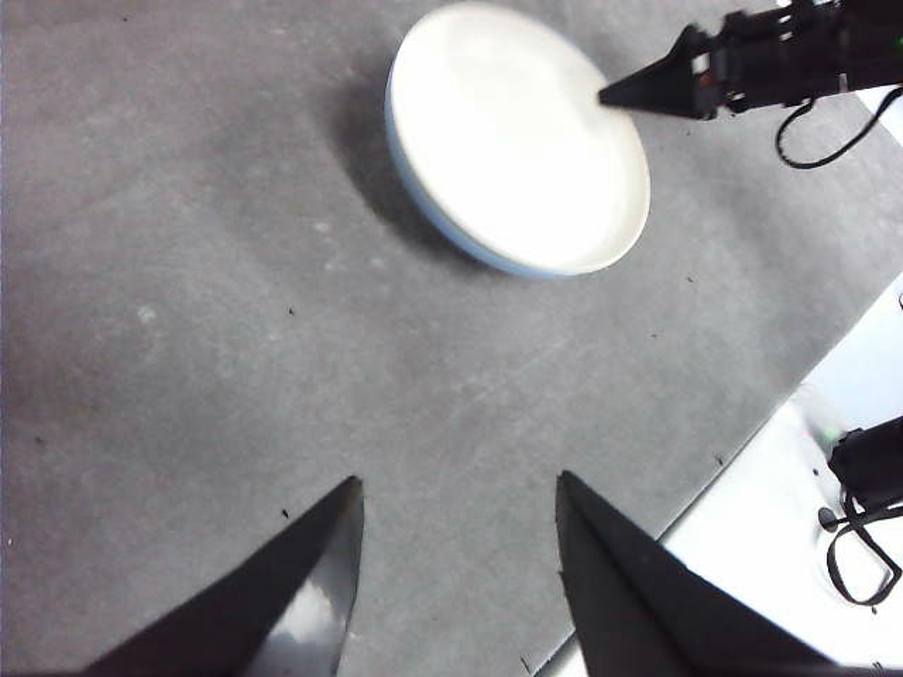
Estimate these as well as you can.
- fingertips → the white plate at <517, 136> (mm): 406
- fingertips → the blue plate at <469, 247> (mm): 318
